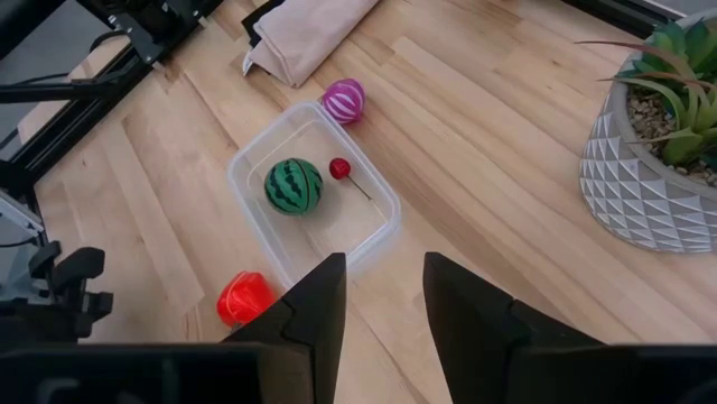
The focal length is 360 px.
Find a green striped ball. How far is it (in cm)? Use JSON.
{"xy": [292, 183], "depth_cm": 36.7}
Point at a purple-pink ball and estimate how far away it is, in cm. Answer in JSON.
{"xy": [344, 97], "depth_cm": 40.3}
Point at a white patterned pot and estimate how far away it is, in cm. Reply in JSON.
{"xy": [651, 205], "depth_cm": 23.2}
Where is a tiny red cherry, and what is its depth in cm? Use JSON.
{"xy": [340, 167], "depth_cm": 40.5}
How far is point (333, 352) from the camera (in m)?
0.079
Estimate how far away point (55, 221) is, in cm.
56.4
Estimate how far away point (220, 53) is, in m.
0.568
